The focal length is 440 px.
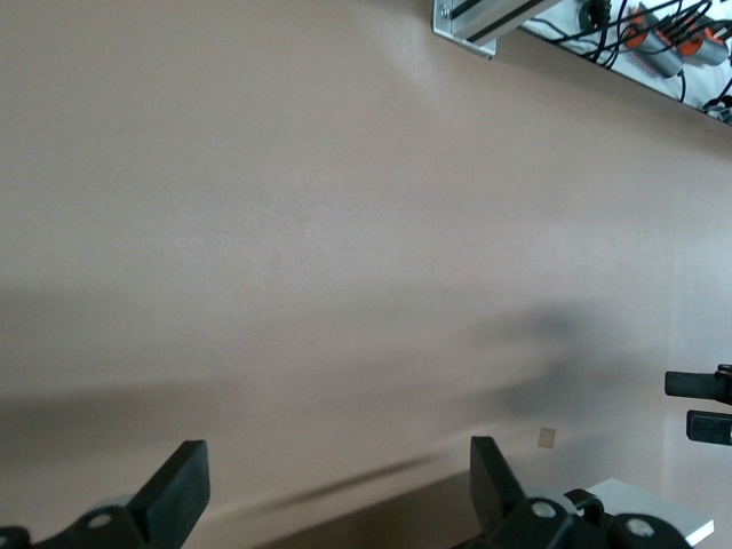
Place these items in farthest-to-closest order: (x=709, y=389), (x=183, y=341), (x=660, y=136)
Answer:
(x=660, y=136)
(x=709, y=389)
(x=183, y=341)

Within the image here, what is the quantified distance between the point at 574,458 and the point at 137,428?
0.511 m

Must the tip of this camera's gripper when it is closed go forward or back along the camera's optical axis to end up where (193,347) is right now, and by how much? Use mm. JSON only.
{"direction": "forward", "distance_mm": 157}

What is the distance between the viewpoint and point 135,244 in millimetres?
299

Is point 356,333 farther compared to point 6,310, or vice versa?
point 356,333

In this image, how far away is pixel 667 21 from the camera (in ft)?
1.954

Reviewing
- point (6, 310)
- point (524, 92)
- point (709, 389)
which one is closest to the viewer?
point (6, 310)

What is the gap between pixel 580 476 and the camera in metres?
0.570

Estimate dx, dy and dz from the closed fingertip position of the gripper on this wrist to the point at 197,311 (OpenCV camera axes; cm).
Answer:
(-11.5, -3.9, 15.7)

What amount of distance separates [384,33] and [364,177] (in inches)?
5.24

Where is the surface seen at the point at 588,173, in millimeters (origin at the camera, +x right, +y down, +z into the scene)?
(275, -134, 554)

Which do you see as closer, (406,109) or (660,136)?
(406,109)

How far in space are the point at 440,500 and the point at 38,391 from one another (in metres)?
0.364

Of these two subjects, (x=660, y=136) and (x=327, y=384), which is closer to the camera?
(x=327, y=384)

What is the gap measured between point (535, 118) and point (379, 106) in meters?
0.211

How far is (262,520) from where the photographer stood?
352 mm

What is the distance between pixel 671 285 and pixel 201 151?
0.690m

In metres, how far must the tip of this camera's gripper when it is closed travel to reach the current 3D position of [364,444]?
0.250

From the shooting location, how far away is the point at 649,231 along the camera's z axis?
2.072ft

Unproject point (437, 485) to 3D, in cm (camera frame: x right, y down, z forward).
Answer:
(6.9, 20.9, 44.7)

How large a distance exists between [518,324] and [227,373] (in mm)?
322

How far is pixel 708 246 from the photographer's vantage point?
2.390 ft

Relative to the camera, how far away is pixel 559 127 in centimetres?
52.4

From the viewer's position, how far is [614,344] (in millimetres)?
598

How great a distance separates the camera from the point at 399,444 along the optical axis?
41.9cm

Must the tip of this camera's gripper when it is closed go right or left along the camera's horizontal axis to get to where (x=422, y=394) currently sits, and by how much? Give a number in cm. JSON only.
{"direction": "right", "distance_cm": 6.2}

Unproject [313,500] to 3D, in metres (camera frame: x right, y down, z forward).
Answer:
(-0.047, 0.188, 0.374)
